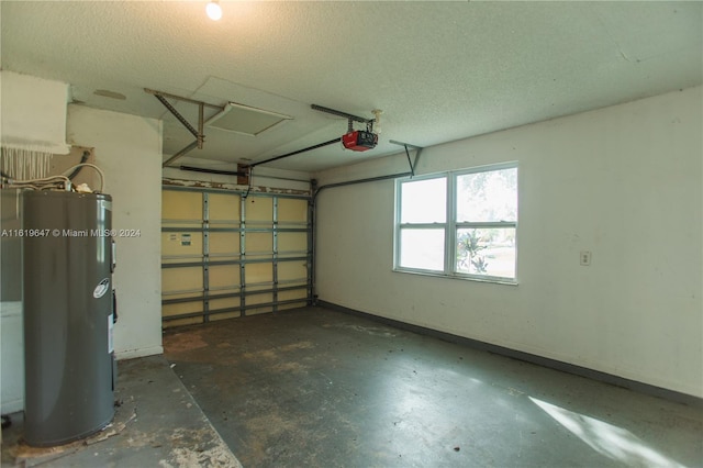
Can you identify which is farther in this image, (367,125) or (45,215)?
(367,125)

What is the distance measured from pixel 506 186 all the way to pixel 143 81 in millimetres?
3501

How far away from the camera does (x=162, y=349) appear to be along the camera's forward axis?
11.3 feet

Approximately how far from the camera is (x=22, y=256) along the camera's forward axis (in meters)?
1.99

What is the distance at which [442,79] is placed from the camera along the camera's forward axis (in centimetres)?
246

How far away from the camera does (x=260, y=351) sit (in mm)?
3832

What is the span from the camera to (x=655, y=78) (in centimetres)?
245

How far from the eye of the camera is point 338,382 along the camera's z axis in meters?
3.02

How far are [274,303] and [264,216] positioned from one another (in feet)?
4.87

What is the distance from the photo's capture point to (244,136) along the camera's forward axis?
12.8ft

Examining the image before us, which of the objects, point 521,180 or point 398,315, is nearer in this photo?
point 521,180

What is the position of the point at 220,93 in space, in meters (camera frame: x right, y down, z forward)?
(-1.04, -1.11, 2.72)

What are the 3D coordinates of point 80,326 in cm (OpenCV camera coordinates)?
(-163, 56, 205)

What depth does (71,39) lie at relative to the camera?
197 cm

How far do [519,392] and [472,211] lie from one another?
1976mm

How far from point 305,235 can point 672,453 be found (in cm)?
522

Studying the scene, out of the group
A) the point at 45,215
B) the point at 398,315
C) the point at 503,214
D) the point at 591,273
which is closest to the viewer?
the point at 45,215

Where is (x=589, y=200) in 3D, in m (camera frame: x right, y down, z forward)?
(2.16, -0.30, 3.10)

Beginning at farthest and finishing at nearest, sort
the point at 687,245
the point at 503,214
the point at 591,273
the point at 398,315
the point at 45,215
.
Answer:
the point at 398,315 → the point at 503,214 → the point at 591,273 → the point at 687,245 → the point at 45,215

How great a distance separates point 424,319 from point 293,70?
132 inches

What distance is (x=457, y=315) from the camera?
409 centimetres

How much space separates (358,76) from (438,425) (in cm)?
250
